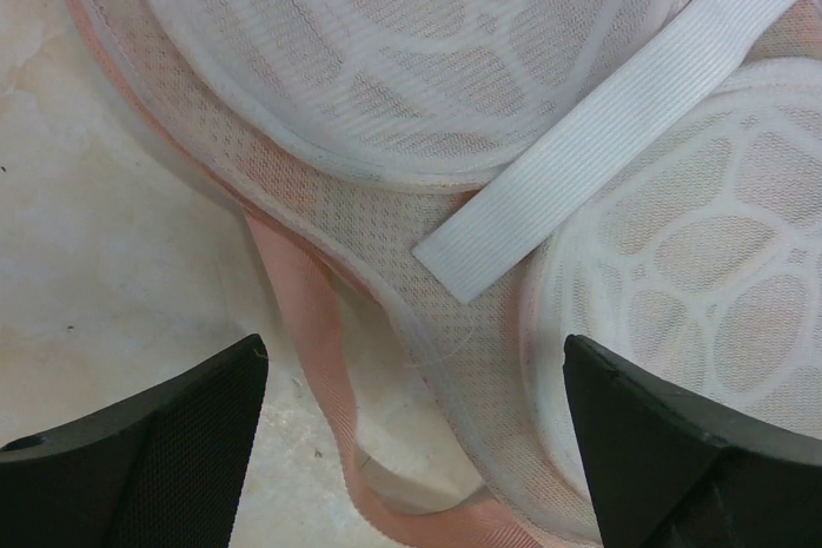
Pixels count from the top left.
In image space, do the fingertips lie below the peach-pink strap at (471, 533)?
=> no
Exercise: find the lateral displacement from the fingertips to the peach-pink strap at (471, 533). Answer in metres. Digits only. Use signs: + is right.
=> 0.019
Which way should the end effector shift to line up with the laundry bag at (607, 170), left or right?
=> right
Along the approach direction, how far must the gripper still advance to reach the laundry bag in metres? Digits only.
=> 0.035
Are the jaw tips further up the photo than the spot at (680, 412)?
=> yes
